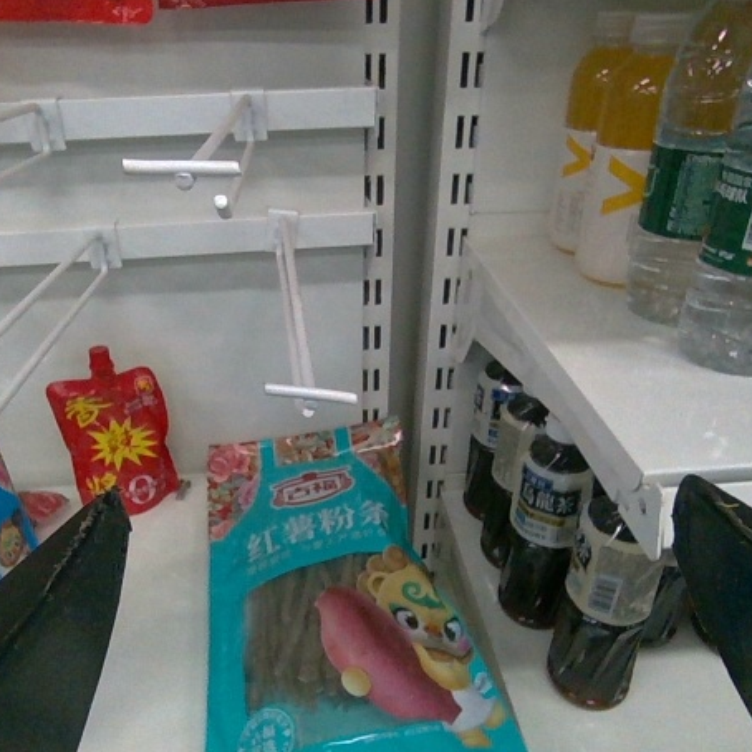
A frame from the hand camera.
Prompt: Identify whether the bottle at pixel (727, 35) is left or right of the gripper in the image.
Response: right

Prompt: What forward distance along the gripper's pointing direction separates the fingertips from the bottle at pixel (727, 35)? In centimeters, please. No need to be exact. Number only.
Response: 34

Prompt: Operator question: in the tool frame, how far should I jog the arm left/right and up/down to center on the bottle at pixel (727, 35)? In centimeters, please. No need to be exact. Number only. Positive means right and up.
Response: 21, 5

